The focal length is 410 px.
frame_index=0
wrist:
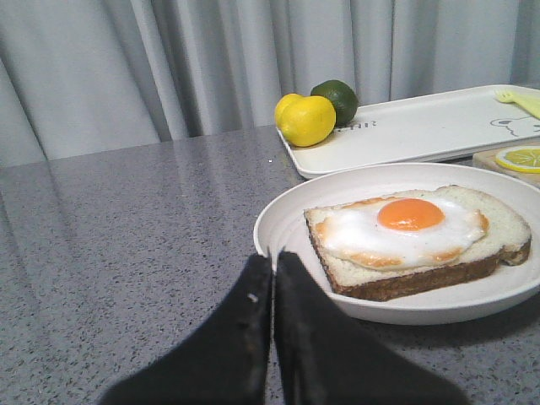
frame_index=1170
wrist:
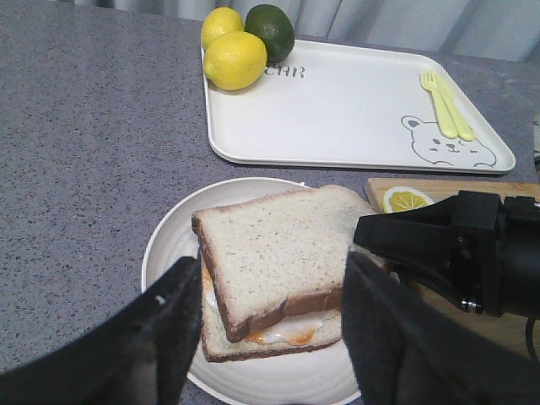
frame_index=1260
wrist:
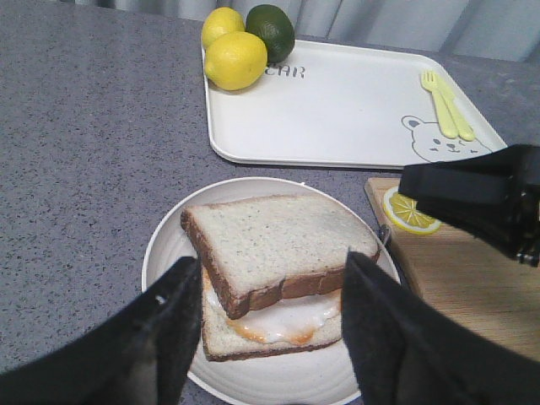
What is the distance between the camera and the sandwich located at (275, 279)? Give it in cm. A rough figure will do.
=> About 28 cm from the camera.
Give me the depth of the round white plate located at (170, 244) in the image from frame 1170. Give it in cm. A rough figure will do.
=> About 33 cm from the camera.
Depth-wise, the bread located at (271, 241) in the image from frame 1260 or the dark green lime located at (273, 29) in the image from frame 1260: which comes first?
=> I'd say the bread.
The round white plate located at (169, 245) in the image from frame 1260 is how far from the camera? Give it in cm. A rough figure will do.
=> The camera is 33 cm from the round white plate located at (169, 245) in the image from frame 1260.
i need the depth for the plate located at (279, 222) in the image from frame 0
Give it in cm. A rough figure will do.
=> Roughly 33 cm.
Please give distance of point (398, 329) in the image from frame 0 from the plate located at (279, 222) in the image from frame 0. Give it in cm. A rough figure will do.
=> Around 13 cm, point to point.
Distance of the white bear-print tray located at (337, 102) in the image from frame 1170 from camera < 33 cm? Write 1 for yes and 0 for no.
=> 0
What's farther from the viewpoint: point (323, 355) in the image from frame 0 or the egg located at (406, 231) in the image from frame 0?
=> The egg located at (406, 231) in the image from frame 0 is further away.
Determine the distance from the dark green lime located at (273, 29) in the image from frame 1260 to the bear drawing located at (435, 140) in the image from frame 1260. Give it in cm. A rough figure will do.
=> It's about 25 cm.
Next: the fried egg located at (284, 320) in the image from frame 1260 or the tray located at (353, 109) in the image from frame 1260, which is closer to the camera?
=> That's the fried egg.
